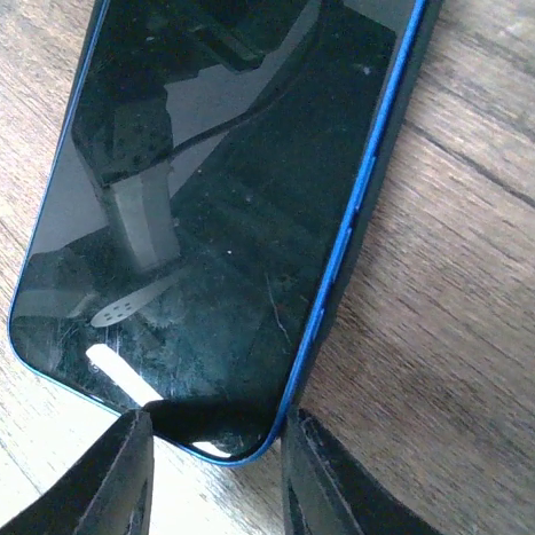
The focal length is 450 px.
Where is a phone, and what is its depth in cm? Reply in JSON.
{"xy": [228, 128], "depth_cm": 9.5}
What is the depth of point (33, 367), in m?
0.113
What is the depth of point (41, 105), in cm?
13.0
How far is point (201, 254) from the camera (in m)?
0.097
